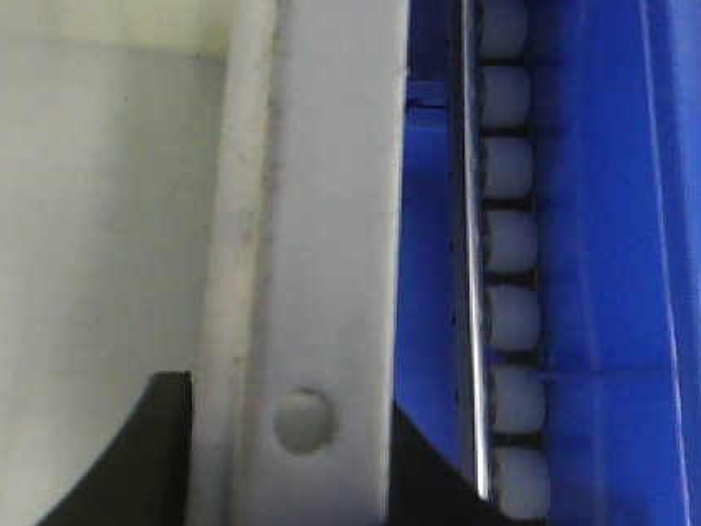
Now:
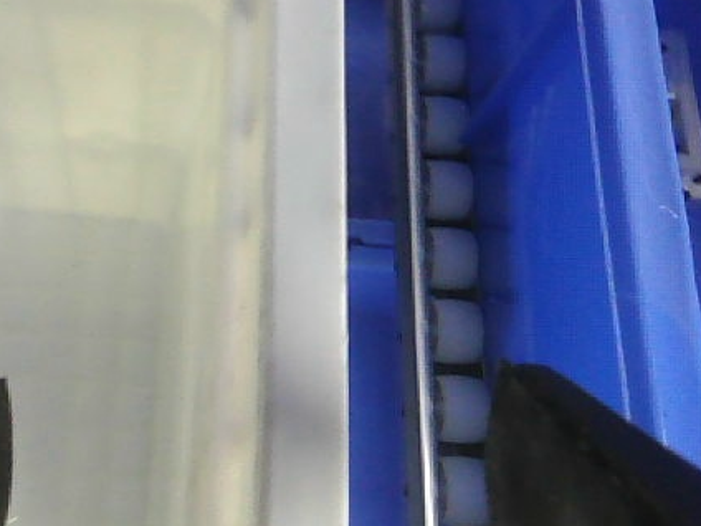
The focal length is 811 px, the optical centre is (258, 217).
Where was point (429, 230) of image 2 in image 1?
[481, 69]
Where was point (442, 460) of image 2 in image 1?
[489, 287]
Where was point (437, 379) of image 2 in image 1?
[486, 213]
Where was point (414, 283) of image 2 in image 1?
[465, 122]
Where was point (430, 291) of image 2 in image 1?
[482, 130]
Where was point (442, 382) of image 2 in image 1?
[491, 216]
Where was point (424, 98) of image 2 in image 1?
out of view
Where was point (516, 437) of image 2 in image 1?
on the gripper
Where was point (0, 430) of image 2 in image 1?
on the gripper
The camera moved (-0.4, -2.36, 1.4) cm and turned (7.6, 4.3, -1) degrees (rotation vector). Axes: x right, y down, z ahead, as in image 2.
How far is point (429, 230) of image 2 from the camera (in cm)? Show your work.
In image 1: (481, 69)
Lens distortion: small
Without the rotation = (481, 69) rotated by (-7.6, -4.3, 1) degrees = (415, 183)
Disparity in y = 183 - 230 = -47 px
Pixels from centre = 183 - 217 = -34 px
Depth = (focal length · move down - pixels from centre · move ahead) / disparity = (811 · (-2.36) - (-34) · 1.4) / (-47) = (-1913.96 - (-47.6)) / (-47) = -1866.36 / (-47) = 39.7 cm
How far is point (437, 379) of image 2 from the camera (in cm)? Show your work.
In image 1: (486, 213)
Lens distortion: small
Without the rotation = (486, 213) rotated by (-7.6, -4.3, 1) degrees = (422, 324)
Disparity in y = 324 - 379 = -55 px
Pixels from centre = 324 - 217 = 107 px
Depth = (focal length · move down - pixels from centre · move ahead) / disparity = (811 · (-2.36) - 107 · 1.4) / (-55) = (-1913.96 - 149.8) / (-55) = -2063.76 / (-55) = 37.5 cm
